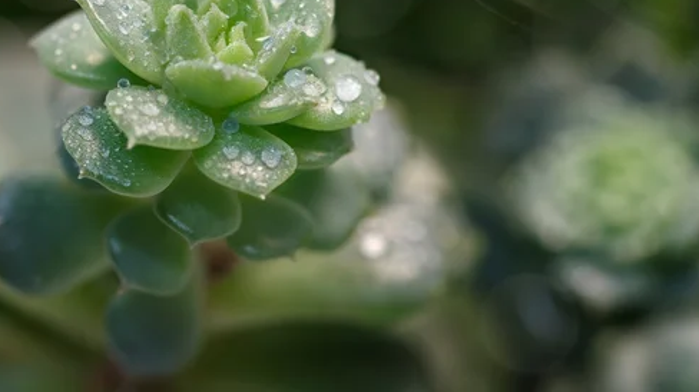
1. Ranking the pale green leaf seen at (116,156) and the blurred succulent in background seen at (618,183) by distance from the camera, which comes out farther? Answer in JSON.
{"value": "blurred succulent in background"}
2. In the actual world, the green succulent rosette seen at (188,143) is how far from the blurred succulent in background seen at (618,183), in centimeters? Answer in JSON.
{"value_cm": 11.6}
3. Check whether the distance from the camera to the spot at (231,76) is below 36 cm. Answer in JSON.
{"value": true}
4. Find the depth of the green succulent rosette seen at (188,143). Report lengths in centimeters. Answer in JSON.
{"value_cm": 21.8}
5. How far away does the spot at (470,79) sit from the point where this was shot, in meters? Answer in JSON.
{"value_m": 0.396}
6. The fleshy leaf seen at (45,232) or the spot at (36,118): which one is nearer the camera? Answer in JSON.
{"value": "fleshy leaf seen at (45,232)"}
